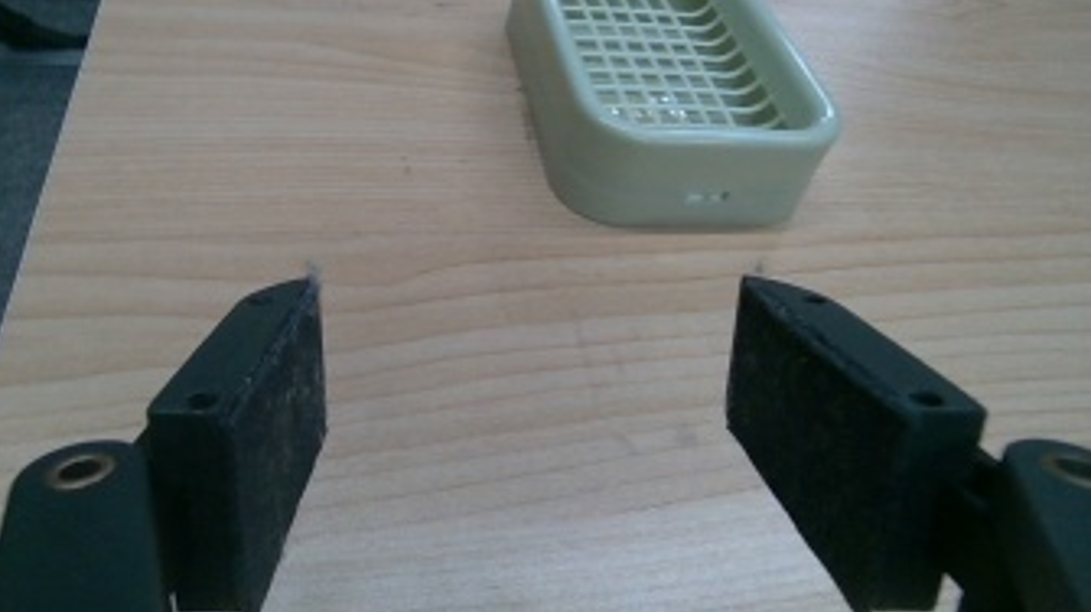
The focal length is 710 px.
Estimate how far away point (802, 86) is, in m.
0.225
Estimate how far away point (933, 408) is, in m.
0.067
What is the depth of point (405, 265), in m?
0.200
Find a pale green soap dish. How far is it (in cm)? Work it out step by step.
Location: (669, 73)
Opposite edges: (519, 81), (815, 81)
Size in pixels = 815 - 519 = 296 px
True size ≈ 9.6 cm
Depth = focal length · true size / size in pixels = 710 · 9.6 / 296 = 23.0 cm
